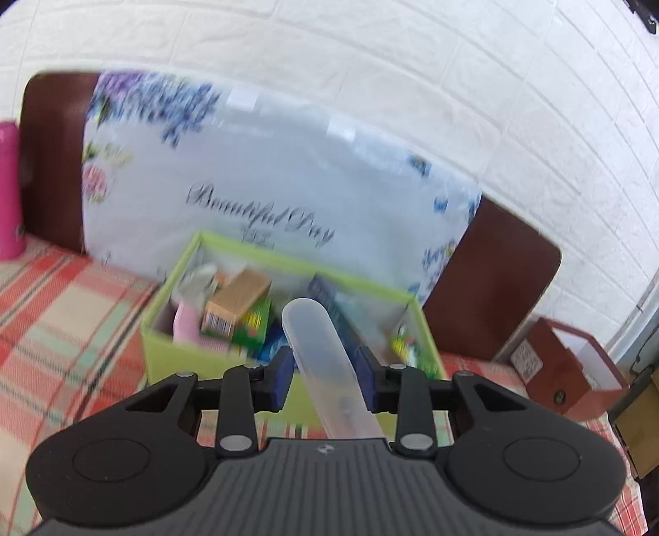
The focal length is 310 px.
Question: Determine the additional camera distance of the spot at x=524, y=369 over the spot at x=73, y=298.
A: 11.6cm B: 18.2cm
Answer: B

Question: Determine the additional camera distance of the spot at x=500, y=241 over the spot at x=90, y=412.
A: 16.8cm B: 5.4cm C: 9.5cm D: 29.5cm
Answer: A

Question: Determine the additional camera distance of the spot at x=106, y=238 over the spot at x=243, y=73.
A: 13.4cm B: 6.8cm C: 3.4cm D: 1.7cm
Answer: B

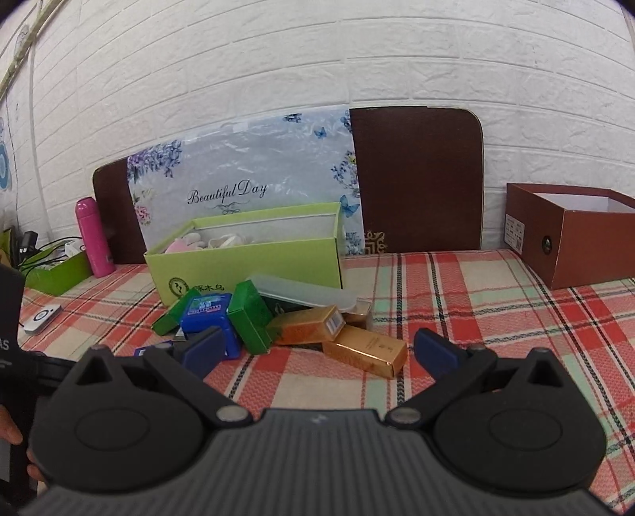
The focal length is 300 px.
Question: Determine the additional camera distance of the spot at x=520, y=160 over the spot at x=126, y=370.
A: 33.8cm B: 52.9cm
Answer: A

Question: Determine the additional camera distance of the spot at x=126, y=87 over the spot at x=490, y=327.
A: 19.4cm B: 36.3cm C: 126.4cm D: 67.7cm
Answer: A

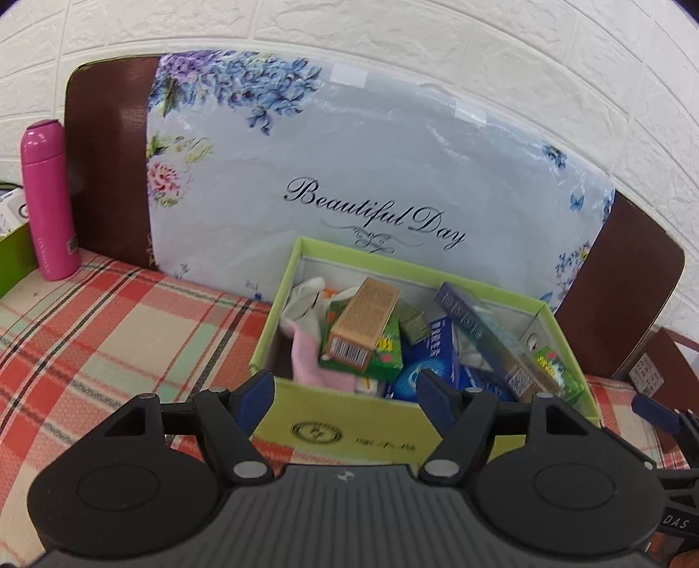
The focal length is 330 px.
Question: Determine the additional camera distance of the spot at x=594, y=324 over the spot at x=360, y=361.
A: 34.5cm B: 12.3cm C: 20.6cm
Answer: B

